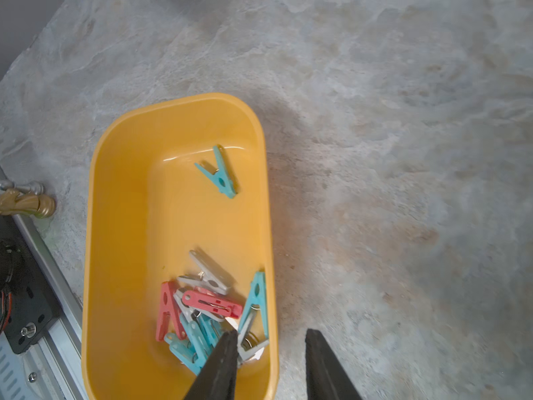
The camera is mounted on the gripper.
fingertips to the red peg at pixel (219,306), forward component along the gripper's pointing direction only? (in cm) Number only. 9.0
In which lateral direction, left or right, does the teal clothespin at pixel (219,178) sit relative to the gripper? left
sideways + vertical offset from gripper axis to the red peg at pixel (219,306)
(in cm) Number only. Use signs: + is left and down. (5.0, 8.0)
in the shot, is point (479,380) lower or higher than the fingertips lower
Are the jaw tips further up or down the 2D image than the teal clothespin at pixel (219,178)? down
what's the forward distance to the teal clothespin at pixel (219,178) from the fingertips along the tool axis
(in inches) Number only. 6.4
